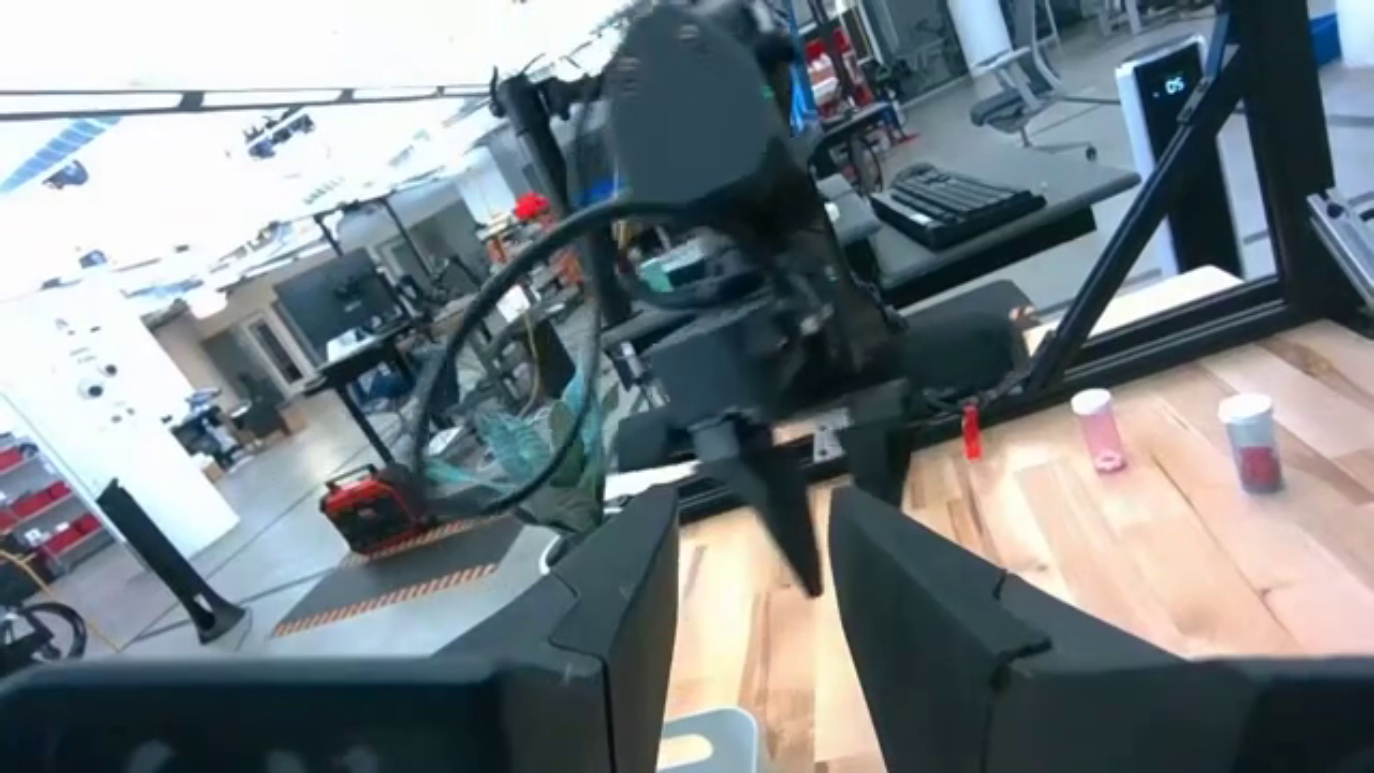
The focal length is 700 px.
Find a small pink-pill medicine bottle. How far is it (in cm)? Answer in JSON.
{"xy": [1089, 404], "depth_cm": 51.5}
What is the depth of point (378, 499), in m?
3.562
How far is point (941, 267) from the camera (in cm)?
94.0
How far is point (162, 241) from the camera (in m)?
4.498
